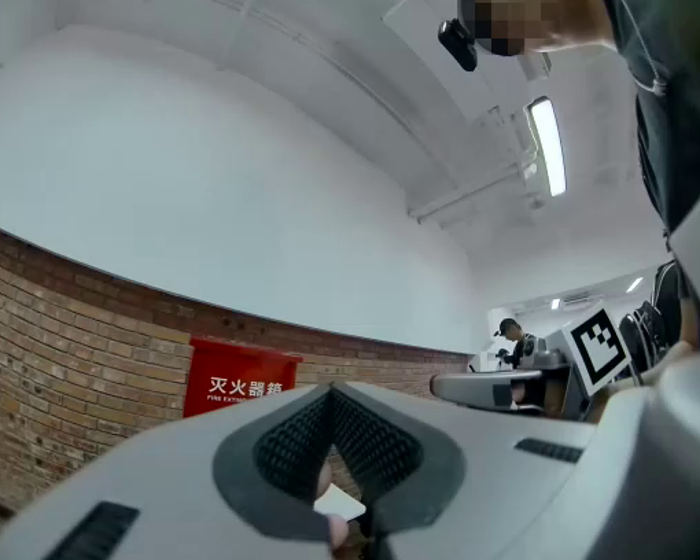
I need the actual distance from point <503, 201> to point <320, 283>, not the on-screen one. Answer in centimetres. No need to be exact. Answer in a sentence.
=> The 3D distance between point <503, 201> and point <320, 283> comes to 289 cm.
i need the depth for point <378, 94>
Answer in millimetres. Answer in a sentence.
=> Point <378, 94> is at a depth of 1367 mm.
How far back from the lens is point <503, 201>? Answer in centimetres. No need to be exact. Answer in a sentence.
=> Point <503, 201> has a depth from the camera of 249 cm.
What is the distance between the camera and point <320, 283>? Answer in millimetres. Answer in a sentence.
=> The camera is separated from point <320, 283> by 1192 mm.
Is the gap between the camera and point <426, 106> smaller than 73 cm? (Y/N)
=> N.
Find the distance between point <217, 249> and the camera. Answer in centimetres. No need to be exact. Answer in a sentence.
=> The depth of point <217, 249> is 83 cm.
